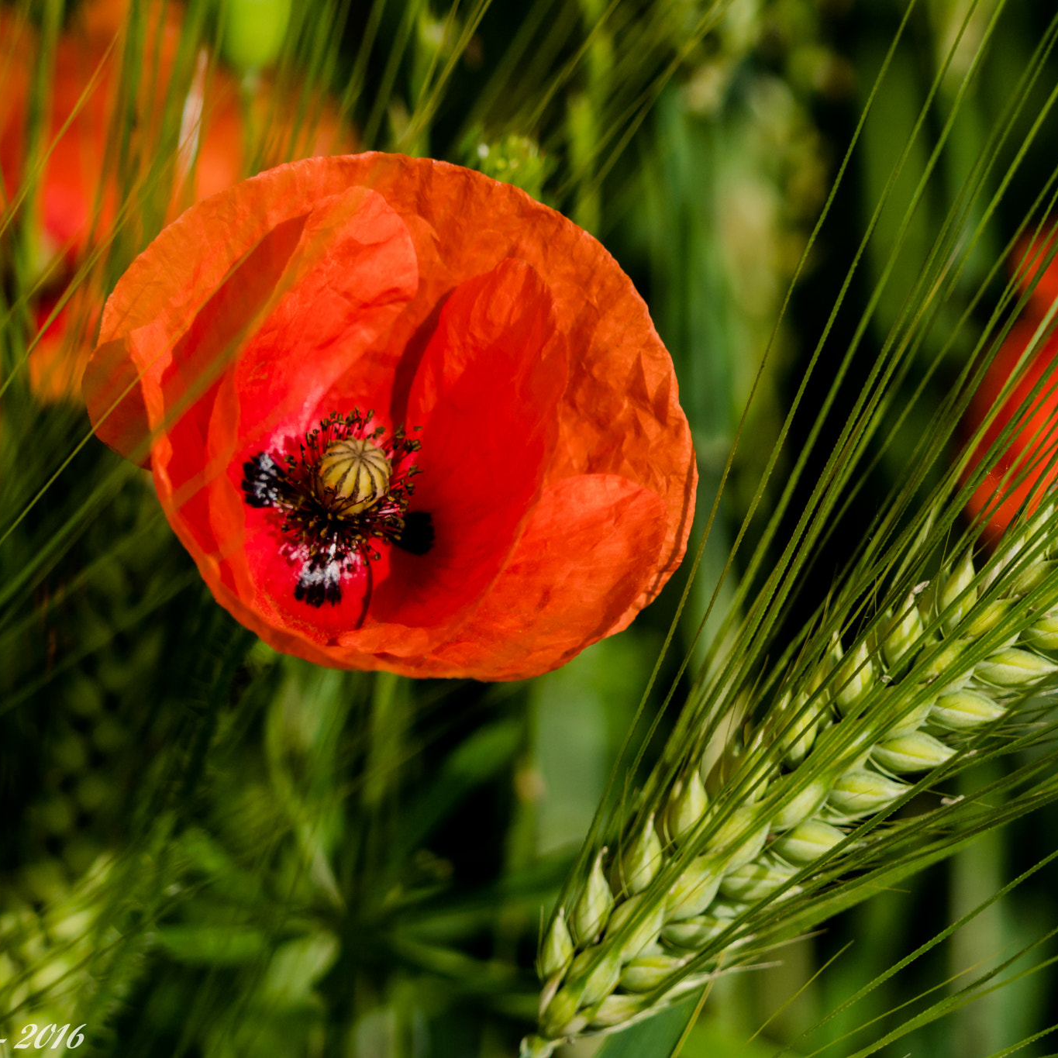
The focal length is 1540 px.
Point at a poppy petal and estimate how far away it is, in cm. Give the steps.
Location: (559, 579)
Opposite edges: (425, 674), (648, 491)
Size in the image = √((648 - 425)² + (674 - 491)²) = 288 px
Physical size ≈ 2.9 cm
Distance = focal length · physical size / size in the image = 1540 · 2.9 / 288 = 15.5 cm
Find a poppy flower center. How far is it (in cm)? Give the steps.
Location: (338, 500)
Opposite edges: (295, 592), (397, 427)
Size in the image = √((397 - 295)² + (592 - 427)²) = 194 px
Physical size ≈ 2.4 cm
Distance = focal length · physical size / size in the image = 1540 · 2.4 / 194 = 19.1 cm
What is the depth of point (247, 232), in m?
0.148
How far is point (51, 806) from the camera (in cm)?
18.1
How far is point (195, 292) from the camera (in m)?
0.146
